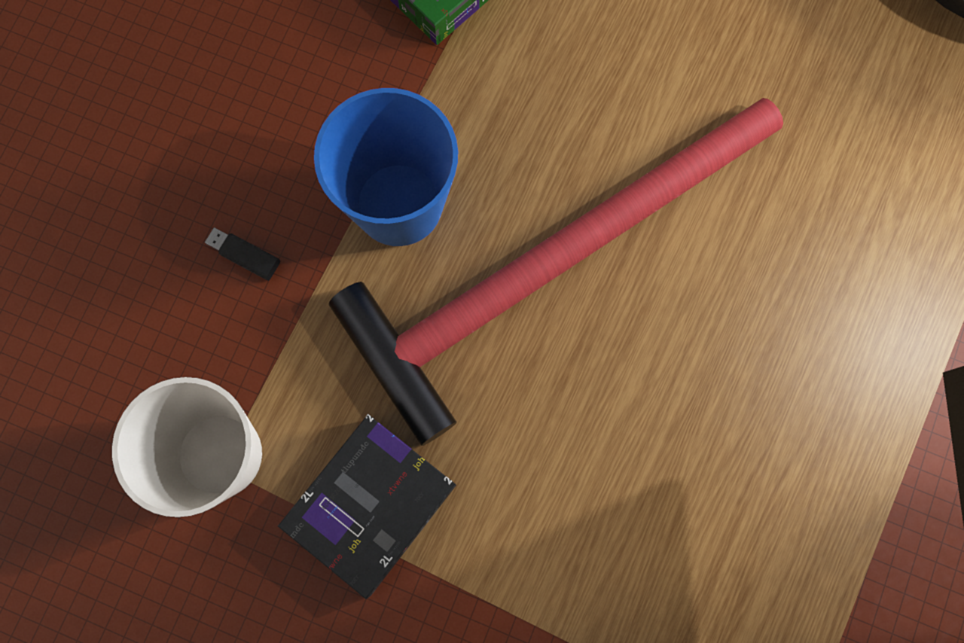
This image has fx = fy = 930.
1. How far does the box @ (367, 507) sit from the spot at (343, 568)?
about 1.5 in
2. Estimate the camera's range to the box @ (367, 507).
about 22.3 in
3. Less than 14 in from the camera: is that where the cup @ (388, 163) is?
no
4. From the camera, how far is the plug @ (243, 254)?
about 24.3 in
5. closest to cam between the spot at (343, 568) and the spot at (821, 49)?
the spot at (343, 568)
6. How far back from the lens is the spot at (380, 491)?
about 22.4 in
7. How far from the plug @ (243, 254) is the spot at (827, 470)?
about 16.0 in
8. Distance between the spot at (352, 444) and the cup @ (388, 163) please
about 7.6 in
